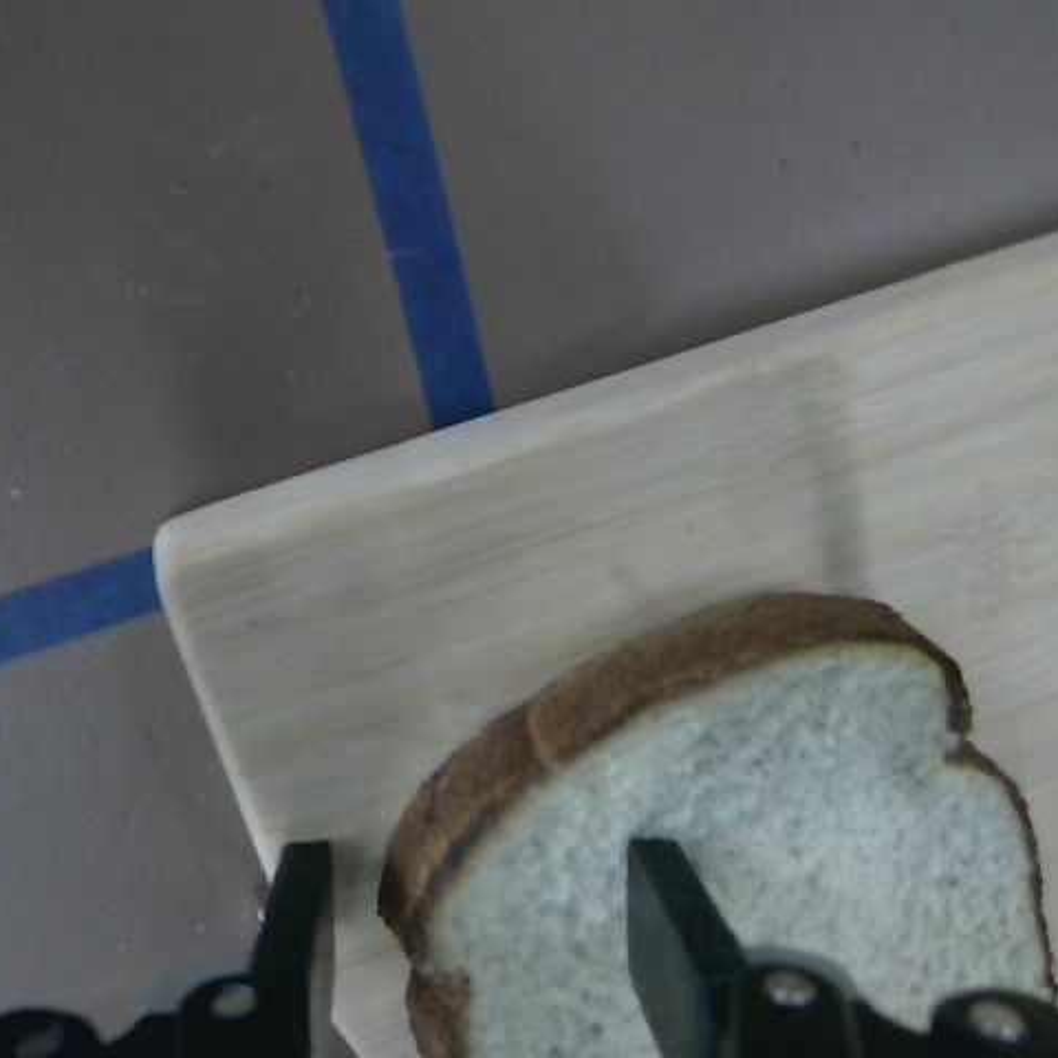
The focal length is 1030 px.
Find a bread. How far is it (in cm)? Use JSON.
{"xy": [779, 732], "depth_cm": 14.6}
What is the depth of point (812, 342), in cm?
14.5
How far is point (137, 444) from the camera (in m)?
0.142
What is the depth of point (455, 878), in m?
0.142
